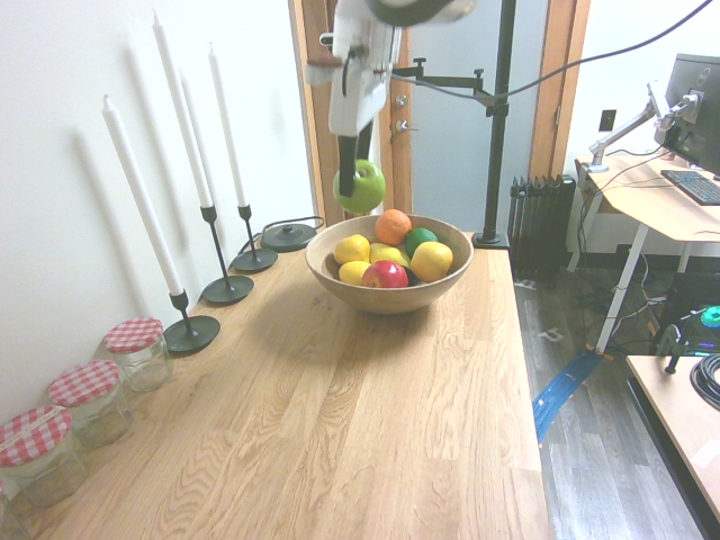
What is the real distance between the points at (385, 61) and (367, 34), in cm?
3.9
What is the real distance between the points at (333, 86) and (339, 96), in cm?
1.3
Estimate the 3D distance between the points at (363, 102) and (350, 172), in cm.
10.4
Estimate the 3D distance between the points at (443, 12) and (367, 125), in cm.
22.6
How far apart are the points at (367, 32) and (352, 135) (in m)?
0.122
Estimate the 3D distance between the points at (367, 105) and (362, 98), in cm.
3.2
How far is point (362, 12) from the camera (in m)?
0.526
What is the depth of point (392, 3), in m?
0.426
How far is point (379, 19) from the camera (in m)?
0.456
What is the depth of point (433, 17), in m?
0.453
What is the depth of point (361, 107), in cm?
55.0
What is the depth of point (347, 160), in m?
0.618
